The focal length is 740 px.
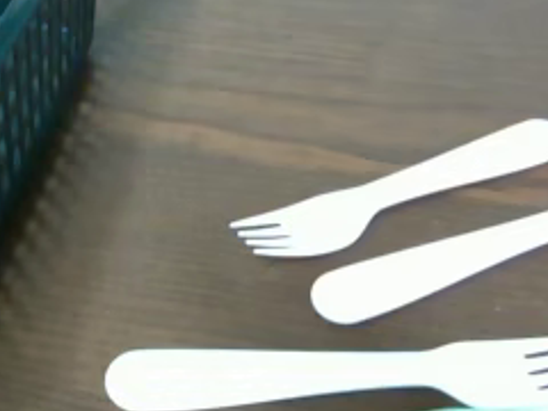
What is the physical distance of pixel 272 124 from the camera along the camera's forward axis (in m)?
0.334

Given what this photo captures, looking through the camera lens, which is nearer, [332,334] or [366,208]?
[332,334]

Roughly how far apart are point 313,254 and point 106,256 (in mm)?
78

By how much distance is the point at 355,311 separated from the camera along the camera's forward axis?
10.54 inches

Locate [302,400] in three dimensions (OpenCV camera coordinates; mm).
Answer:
(9, 63, 239)

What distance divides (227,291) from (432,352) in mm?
73

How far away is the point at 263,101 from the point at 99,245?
113mm

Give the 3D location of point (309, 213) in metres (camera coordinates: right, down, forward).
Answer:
(0.013, 0.004, 0.299)

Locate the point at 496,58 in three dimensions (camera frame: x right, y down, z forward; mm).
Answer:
(105, -70, 391)

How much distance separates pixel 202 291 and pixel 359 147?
10.6 centimetres

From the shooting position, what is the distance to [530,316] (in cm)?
27.8

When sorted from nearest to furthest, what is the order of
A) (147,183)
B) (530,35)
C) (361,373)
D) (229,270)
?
(361,373)
(229,270)
(147,183)
(530,35)

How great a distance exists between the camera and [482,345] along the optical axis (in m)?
0.265

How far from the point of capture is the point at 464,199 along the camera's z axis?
1.037 ft

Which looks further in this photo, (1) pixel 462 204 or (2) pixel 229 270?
(1) pixel 462 204

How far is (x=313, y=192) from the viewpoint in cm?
30.7

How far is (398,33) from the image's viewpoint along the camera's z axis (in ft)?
1.302

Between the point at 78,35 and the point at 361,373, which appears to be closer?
the point at 361,373

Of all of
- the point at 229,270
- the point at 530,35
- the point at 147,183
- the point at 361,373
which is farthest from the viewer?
the point at 530,35

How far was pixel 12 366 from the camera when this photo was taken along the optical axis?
23.0 cm

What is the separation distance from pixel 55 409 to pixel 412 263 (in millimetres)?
142

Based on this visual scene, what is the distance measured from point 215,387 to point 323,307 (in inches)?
2.02

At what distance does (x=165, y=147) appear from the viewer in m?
0.315
